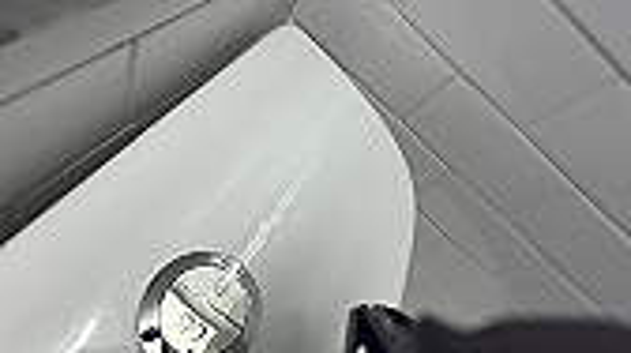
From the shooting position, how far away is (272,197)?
0.220m

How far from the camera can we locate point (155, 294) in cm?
17.0

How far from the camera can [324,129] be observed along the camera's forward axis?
0.869 ft

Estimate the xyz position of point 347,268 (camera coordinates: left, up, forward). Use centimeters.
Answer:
(-2.4, -5.4, 22.1)

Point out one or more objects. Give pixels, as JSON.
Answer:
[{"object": "flush button", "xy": [197, 306]}]

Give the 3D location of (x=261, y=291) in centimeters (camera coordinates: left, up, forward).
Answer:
(2.8, -6.0, 19.2)

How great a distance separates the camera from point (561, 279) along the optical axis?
378mm

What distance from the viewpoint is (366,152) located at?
27.4cm

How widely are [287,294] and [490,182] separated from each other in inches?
10.46

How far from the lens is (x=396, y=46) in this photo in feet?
1.084

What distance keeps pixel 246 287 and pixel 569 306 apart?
0.408m

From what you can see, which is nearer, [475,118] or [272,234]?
[272,234]

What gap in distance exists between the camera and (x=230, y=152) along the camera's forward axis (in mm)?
221

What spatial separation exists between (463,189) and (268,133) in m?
0.247

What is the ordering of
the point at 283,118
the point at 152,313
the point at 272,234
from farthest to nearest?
the point at 283,118 > the point at 272,234 > the point at 152,313

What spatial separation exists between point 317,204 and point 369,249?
4.9 cm

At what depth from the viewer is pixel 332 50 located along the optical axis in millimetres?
369

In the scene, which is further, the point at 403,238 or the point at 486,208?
the point at 486,208
